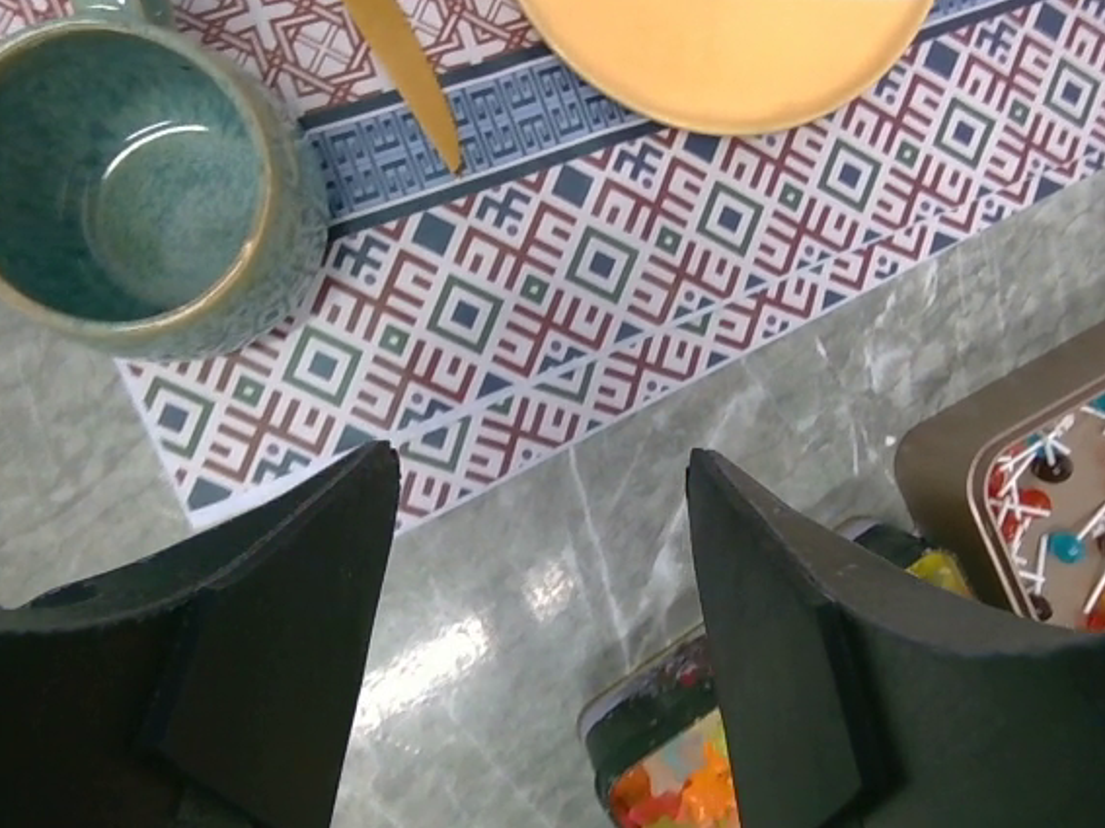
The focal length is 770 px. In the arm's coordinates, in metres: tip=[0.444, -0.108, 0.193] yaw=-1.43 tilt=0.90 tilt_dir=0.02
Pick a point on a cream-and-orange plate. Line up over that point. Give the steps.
Cream-and-orange plate: at (722, 20)
Going straight down, the gripper lands at: (494, 418)
Gap right in the image ≈ 0.094 m
Gap up in the image ≈ 0.172 m
Image right, in the arm's axes = (cos(yaw), sin(yaw)) = (cos(-1.43), sin(-1.43)) = (0.140, -0.990)
Image up, in the arm's axes = (-sin(yaw), cos(yaw)) = (0.990, 0.140)
Move = gap right × image right + gap up × image up = 0.094 × (0.140, -0.990) + 0.172 × (0.990, 0.140) = (0.183, -0.069) m
Target = tip + move = (0.444, -0.108) + (0.183, -0.069) = (0.627, -0.177) m
Distance to move = √(0.183² + (-0.069)²) = 0.196 m
Lined up before the move (within 0.02 m)? 0.196 ≥ 0.02, so no
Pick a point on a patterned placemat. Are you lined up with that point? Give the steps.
Patterned placemat: at (595, 273)
Going straight down, the gripper lands at: (494, 418)
Gap right in the image ≈ 0.042 m
Gap up in the image ≈ 0.063 m
Image right, in the arm's axes = (cos(yaw), sin(yaw)) = (cos(-1.43), sin(-1.43)) = (0.140, -0.990)
Image up, in the arm's axes = (-sin(yaw), cos(yaw)) = (0.990, 0.140)
Move = gap right × image right + gap up × image up = 0.042 × (0.140, -0.990) + 0.063 × (0.990, 0.140) = (0.068, -0.033) m
Target = tip + move = (0.444, -0.108) + (0.068, -0.033) = (0.512, -0.141) m
Distance to move = √(0.068² + (-0.033)²) = 0.076 m
Lined up (within 0.02 m)? 0.076 ≥ 0.02, so no
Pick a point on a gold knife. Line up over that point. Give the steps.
Gold knife: at (381, 26)
Going straight down, the gripper lands at: (494, 418)
Gap right in the image ≈ -0.048 m
Gap up in the image ≈ 0.158 m
Image right, in the arm's axes = (cos(yaw), sin(yaw)) = (cos(-1.43), sin(-1.43)) = (0.140, -0.990)
Image up, in the arm's axes = (-sin(yaw), cos(yaw)) = (0.990, 0.140)
Move = gap right × image right + gap up × image up = -0.048 × (0.140, -0.990) + 0.158 × (0.990, 0.140) = (0.150, 0.070) m
Target = tip + move = (0.444, -0.108) + (0.150, 0.070) = (0.594, -0.038) m
Distance to move = √(0.150² + 0.070²) = 0.166 m
Lined up before the move (within 0.02 m)? 0.166 ≥ 0.02, so no
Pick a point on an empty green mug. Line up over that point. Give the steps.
Empty green mug: at (117, 145)
Going straight down, the gripper lands at: (494, 418)
Gap right in the image ≈ -0.143 m
Gap up in the image ≈ 0.102 m
Image right, in the arm's axes = (cos(yaw), sin(yaw)) = (cos(-1.43), sin(-1.43)) = (0.140, -0.990)
Image up, in the arm's axes = (-sin(yaw), cos(yaw)) = (0.990, 0.140)
Move = gap right × image right + gap up × image up = -0.143 × (0.140, -0.990) + 0.102 × (0.990, 0.140) = (0.081, 0.156) m
Target = tip + move = (0.444, -0.108) + (0.081, 0.156) = (0.525, 0.048) m
Distance to move = √(0.081² + 0.156²) = 0.176 m
Lined up before the move (within 0.02 m)? 0.176 ≥ 0.02, so no
